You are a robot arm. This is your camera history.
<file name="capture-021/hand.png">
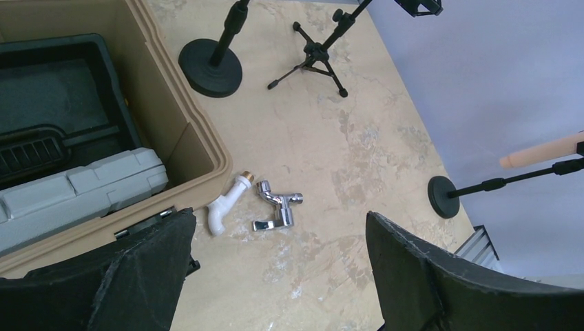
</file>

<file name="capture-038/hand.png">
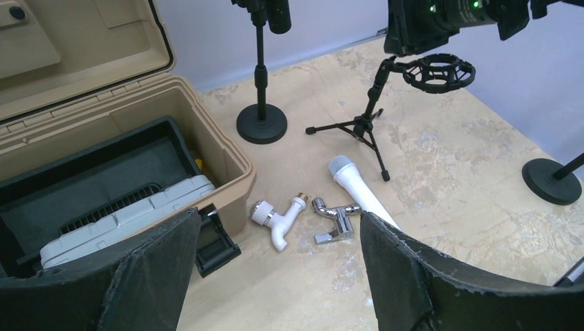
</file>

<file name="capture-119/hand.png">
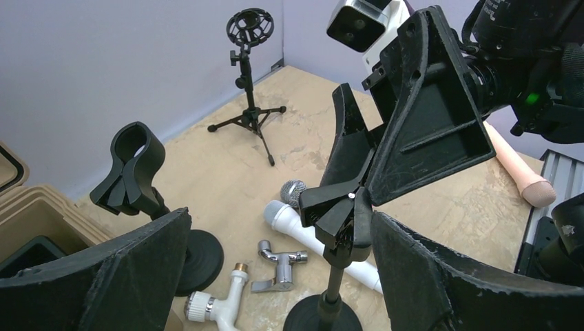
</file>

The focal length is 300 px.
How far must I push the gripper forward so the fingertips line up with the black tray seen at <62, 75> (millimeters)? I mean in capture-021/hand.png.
Estimated 216 millimetres.
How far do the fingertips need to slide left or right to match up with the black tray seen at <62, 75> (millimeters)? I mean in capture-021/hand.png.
Close to 254 millimetres to the left.
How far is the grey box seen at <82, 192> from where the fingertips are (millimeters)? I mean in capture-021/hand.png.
Estimated at 197 millimetres.
